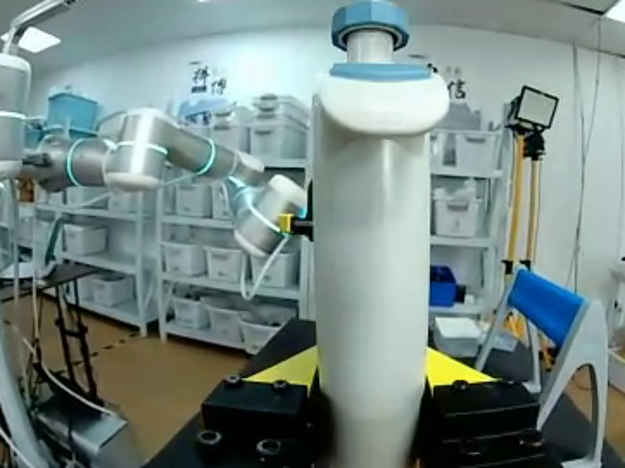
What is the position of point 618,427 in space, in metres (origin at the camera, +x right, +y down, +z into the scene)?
(1.585, 1.106, 1.232)

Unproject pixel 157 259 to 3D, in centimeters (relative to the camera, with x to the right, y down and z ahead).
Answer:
(-117.3, 20.0, 257.5)

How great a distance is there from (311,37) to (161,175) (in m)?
2.477

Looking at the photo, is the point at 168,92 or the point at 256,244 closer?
the point at 256,244

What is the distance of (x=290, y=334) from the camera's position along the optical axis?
1000 millimetres

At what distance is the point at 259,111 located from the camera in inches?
91.46

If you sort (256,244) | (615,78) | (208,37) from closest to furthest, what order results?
(256,244), (615,78), (208,37)

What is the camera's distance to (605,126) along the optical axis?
2.181 m

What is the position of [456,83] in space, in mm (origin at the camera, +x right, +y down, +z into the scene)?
(1079, -1161, 2470)

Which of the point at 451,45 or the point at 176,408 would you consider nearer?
the point at 176,408

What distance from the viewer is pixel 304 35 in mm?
2745

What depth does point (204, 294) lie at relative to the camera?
9.166ft

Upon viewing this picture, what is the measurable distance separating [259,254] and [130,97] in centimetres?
333.7

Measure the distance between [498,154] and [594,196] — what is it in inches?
45.42

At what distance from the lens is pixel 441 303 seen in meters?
2.040

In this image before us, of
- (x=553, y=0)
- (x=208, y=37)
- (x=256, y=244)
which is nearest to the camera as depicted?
(x=256, y=244)

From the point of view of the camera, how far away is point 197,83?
2994 mm

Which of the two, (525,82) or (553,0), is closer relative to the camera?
(553,0)

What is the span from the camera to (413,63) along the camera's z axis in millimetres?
2540

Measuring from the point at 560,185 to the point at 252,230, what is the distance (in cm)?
258.6

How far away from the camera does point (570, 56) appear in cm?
220.5

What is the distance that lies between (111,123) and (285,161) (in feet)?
6.839

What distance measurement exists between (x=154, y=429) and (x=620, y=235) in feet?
11.563
